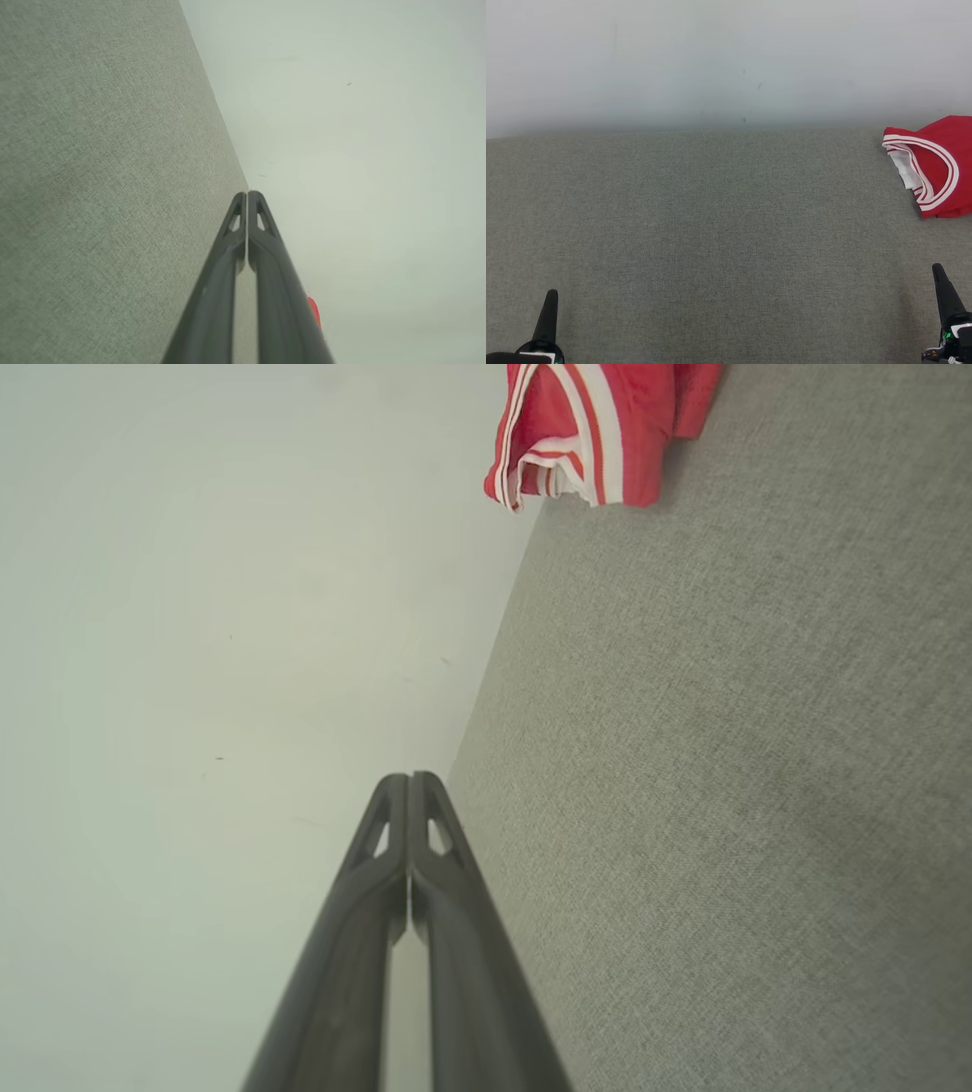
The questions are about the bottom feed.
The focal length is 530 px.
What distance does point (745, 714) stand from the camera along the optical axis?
18.8 cm

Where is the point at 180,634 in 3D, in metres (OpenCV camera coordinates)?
(-0.331, -0.103, 0.549)

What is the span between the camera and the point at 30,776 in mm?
550

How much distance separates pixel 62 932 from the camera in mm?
615

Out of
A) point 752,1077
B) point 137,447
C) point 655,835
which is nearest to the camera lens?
point 752,1077

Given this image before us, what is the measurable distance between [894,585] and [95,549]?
620mm

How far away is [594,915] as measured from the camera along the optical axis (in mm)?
238

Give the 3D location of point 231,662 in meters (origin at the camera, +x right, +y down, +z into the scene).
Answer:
(-0.285, -0.075, 0.571)

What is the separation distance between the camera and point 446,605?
1.933 ft

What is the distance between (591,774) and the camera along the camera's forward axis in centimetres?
26.6

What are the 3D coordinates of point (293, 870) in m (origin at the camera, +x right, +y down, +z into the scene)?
(-0.265, 0.197, 0.692)

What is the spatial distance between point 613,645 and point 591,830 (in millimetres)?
93

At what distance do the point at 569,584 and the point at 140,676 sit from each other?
1.590ft

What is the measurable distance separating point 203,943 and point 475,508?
2.195 feet

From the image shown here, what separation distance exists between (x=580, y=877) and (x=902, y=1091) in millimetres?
143

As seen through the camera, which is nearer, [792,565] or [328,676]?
[792,565]

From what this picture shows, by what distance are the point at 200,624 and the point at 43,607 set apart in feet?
0.508

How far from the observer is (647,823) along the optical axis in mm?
220

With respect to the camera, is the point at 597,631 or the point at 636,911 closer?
the point at 636,911

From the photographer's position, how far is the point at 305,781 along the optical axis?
25.40 inches

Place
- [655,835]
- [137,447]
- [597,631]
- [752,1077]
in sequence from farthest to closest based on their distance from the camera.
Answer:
[137,447] > [597,631] > [655,835] > [752,1077]

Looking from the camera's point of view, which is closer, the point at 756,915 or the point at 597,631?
the point at 756,915

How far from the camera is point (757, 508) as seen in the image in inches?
8.12
